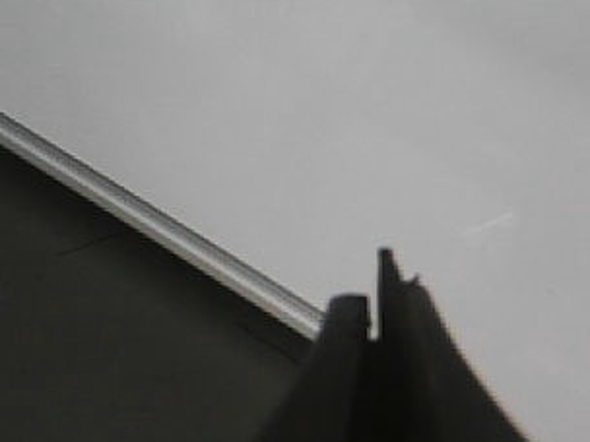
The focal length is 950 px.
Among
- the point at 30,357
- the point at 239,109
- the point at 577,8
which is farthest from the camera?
the point at 30,357

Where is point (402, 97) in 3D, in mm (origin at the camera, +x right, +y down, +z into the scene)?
(47, -54, 417)

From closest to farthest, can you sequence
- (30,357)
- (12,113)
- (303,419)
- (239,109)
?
(303,419)
(239,109)
(12,113)
(30,357)

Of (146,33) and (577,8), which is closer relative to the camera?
(577,8)

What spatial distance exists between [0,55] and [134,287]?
76.3 cm

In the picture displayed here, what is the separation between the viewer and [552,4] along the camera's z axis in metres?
0.368

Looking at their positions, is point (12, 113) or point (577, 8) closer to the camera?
point (577, 8)

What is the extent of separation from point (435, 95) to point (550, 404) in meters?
0.153

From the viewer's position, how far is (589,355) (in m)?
0.426

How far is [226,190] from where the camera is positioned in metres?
0.485

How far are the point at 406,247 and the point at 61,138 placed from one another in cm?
20.1

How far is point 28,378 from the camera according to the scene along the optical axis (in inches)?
47.88

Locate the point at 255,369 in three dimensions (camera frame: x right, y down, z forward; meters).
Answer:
(-0.048, 0.181, 1.218)

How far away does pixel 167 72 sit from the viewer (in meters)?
0.472

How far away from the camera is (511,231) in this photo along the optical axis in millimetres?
419

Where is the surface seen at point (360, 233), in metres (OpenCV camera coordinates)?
(0.031, 0.006, 0.458)

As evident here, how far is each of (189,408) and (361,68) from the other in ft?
2.774

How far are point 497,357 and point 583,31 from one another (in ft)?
0.530

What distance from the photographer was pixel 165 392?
1208 millimetres

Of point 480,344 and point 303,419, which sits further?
point 480,344

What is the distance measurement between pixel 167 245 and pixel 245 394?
2.362ft

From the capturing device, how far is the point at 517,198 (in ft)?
1.348

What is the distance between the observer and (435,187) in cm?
42.7
